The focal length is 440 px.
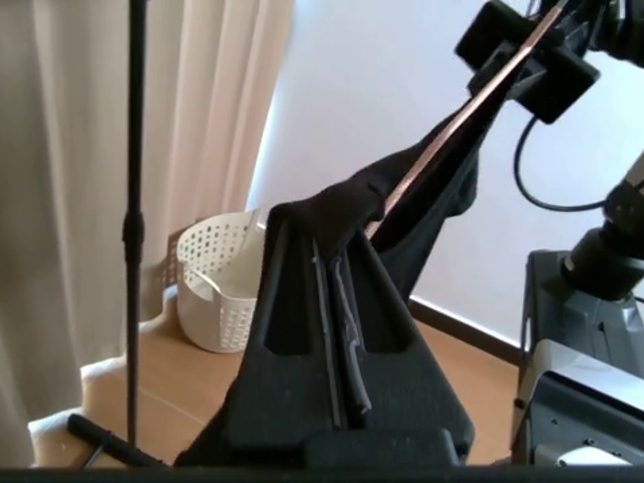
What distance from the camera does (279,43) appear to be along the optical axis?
1342 millimetres

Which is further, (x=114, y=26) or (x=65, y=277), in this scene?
(x=65, y=277)

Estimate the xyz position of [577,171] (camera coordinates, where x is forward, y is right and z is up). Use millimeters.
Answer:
(1314, 737, 204)

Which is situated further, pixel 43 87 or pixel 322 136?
pixel 322 136

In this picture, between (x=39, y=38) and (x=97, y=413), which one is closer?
(x=39, y=38)

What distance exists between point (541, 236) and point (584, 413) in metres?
1.065

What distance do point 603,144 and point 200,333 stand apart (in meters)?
1.281

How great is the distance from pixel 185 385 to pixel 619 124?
1.426 metres

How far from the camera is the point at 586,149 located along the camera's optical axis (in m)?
1.278

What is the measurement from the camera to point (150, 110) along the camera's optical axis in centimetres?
83.6

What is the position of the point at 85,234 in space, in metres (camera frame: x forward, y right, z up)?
(0.822, -0.468, 0.015)

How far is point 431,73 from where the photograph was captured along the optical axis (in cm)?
129.6

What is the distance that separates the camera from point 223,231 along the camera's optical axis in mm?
1456

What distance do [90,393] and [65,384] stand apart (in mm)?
194

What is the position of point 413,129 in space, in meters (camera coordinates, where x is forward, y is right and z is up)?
(1.390, 0.284, 0.351)

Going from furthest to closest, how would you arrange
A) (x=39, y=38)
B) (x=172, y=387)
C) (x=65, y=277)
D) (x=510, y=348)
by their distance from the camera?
(x=510, y=348) > (x=172, y=387) > (x=65, y=277) > (x=39, y=38)

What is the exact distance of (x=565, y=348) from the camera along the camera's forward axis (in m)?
0.536

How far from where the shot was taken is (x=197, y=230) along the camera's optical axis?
1352 mm

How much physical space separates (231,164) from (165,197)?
427mm

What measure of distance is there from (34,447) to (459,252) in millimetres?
1404

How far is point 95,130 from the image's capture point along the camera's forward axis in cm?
71.2

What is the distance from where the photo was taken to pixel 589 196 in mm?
1337

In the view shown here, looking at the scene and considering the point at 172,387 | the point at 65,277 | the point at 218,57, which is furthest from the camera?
the point at 172,387
